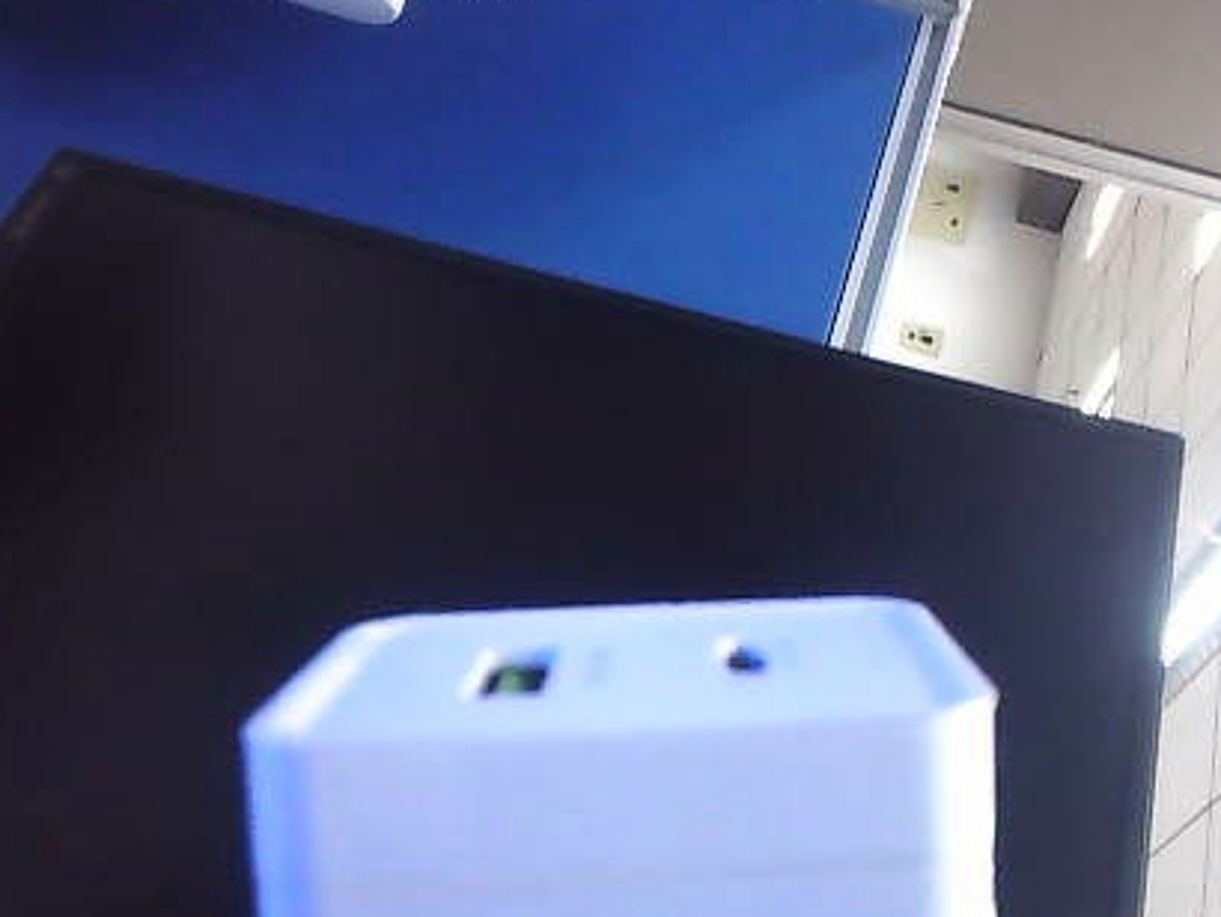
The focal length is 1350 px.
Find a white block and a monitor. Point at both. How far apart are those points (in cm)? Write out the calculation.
White block: pixel (620, 897), depth ≈ 8.6 cm
Monitor: pixel (421, 513), depth ≈ 36.5 cm
Difference across the image ≈ 9.0 cm
Depth difference = 36.5 − 8.6 = 27.9 cm
Distance = √(difference across the image² + depth difference²) = √(9.0² + 27.9²) = 29.3 cm
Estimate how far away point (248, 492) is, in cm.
36.4
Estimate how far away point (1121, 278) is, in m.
5.224
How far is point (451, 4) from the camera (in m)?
0.657
